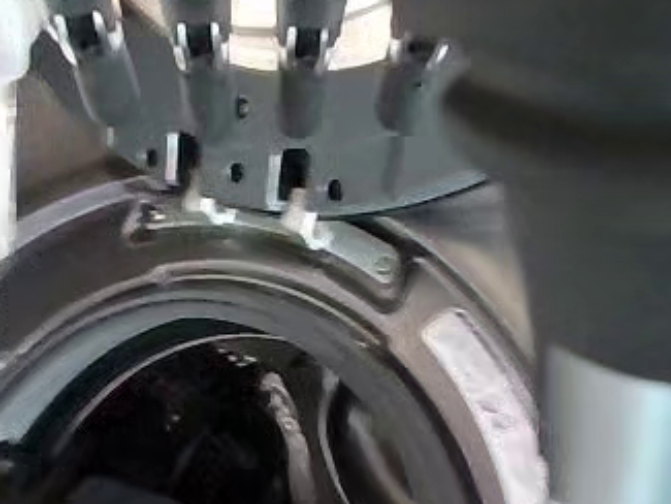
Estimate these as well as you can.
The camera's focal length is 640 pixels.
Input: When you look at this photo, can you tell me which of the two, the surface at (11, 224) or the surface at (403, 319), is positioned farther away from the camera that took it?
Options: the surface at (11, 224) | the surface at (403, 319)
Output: the surface at (403, 319)
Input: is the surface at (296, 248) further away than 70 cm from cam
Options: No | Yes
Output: No
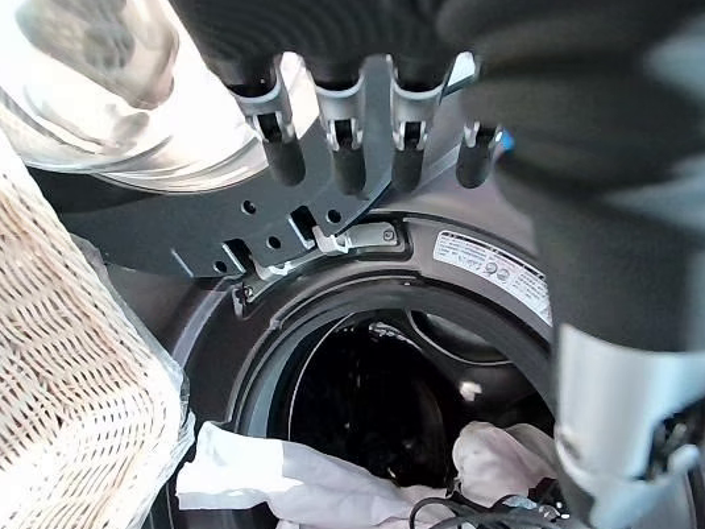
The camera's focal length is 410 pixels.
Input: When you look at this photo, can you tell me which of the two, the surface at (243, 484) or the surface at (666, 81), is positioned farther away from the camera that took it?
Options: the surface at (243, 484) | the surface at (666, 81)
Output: the surface at (243, 484)
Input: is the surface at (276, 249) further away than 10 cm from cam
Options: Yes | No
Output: Yes
